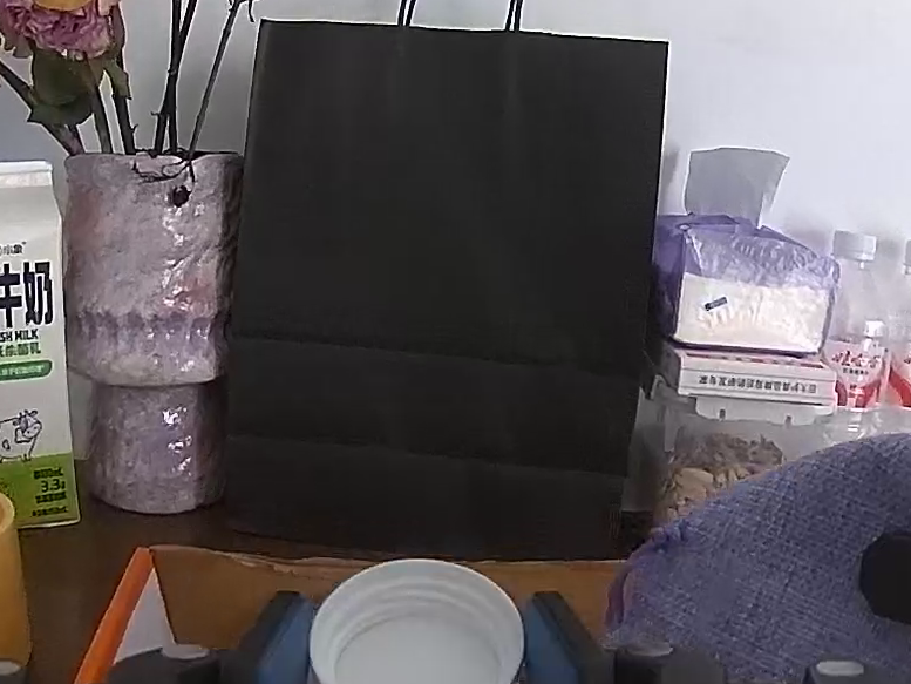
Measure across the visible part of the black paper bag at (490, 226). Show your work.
True size ≈ 24.5 cm
Edges: (242, 206), (651, 239)
Apparent size = √((651 − 242)² + (239 − 206)²) = 410 px
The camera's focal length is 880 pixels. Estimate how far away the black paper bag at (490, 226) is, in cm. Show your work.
Distance from the camera = focal length × true size ÷ apparent size = 880 × 24.5 ÷ 410 = 52.6 cm
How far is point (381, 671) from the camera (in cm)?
15.2
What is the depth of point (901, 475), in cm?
16.6
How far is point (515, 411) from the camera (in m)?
0.526
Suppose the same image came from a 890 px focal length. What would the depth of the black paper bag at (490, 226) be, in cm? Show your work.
Distance from the camera = focal length × true size ÷ apparent size = 890 × 24.5 ÷ 410 = 53.2 cm
